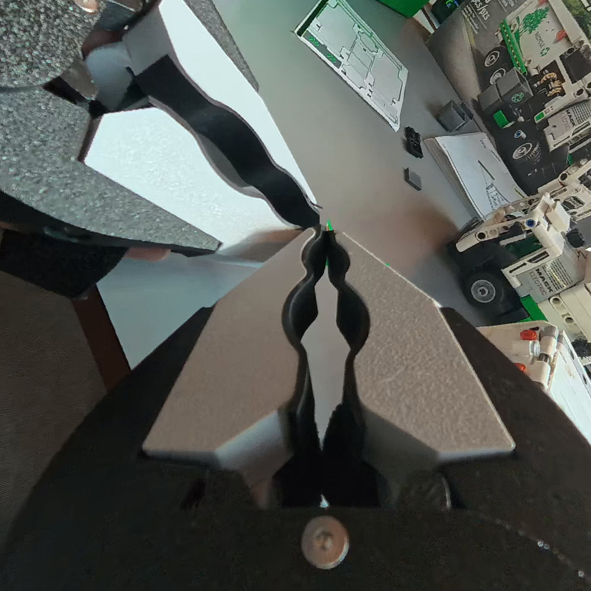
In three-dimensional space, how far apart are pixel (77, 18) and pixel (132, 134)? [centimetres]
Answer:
2.4 centimetres
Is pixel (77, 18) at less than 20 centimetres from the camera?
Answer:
yes
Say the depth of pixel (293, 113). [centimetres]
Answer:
25.4 centimetres
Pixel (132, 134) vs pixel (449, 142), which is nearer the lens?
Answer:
pixel (132, 134)
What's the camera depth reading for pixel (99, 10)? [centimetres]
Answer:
8.7 centimetres
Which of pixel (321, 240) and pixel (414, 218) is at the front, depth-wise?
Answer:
pixel (321, 240)
